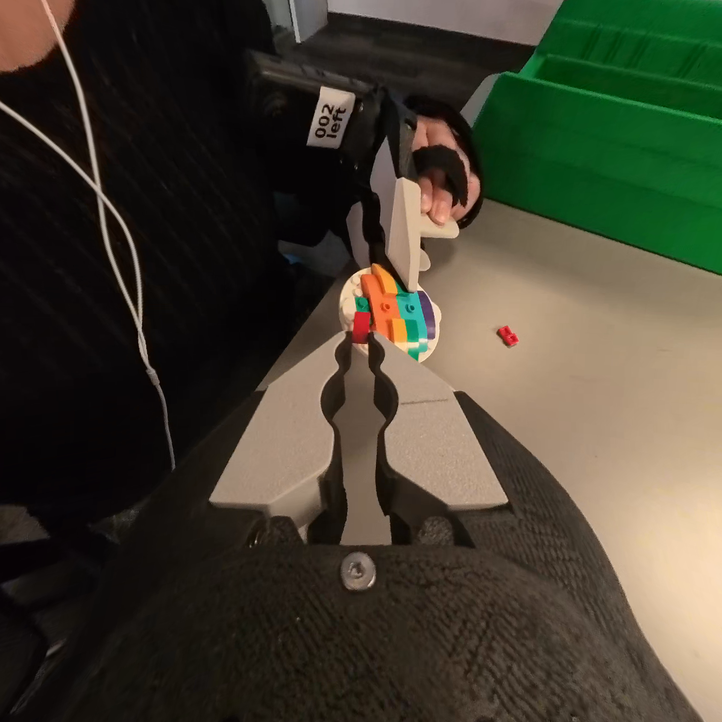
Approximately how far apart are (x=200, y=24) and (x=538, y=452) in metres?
0.355

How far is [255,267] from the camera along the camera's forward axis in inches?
10.00

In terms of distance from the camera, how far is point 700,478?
0.194 m

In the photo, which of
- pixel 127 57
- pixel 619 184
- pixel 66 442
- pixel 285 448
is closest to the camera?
pixel 285 448

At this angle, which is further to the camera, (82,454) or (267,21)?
(267,21)

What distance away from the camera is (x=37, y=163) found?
0.453 ft

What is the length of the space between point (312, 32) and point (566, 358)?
3140mm

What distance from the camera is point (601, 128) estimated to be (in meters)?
0.214

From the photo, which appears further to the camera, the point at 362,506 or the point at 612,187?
the point at 612,187

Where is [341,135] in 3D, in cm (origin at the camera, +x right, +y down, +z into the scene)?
(-1.5, -17.9, 24.0)

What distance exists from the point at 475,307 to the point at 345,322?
0.146m

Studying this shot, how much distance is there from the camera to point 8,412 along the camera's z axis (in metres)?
0.156

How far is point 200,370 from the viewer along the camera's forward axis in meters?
0.244

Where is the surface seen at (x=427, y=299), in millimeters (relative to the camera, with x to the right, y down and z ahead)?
(40, -37, 183)

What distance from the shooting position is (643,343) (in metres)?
0.237

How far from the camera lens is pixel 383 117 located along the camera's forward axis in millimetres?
195

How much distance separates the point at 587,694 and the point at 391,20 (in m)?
3.193
